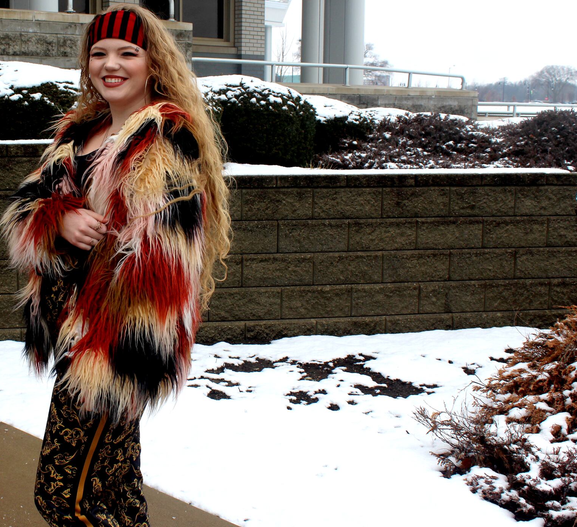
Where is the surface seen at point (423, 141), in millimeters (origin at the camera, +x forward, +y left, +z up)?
(9160, -1771, 1600)

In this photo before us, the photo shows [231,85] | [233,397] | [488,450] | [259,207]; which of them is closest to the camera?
[488,450]

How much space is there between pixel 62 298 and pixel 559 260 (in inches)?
195

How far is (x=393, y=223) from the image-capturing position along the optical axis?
18.9 feet

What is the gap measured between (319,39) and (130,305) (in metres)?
20.2

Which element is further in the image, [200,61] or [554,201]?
[200,61]

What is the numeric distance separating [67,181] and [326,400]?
8.86ft

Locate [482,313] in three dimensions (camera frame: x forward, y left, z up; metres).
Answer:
(6.05, -1.68, -0.44)

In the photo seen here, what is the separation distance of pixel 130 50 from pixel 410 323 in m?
4.21

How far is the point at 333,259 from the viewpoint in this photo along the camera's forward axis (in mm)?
5715

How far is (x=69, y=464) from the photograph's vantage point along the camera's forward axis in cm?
212

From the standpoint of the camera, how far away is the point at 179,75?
2.26 metres

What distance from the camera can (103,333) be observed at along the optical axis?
2.01 m

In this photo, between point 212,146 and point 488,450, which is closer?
point 212,146

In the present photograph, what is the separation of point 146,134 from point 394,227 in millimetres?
3920

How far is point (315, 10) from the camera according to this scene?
65.3ft

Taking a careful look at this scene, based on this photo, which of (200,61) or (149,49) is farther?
(200,61)

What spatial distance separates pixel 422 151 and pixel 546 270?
321cm

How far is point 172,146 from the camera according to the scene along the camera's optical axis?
210 centimetres

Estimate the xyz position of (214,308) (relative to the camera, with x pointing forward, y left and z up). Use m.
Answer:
(5.58, 0.59, -0.36)

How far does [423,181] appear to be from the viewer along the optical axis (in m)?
5.75

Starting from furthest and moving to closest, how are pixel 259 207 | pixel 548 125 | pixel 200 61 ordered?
pixel 200 61
pixel 548 125
pixel 259 207

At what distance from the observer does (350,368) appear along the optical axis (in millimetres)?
5161
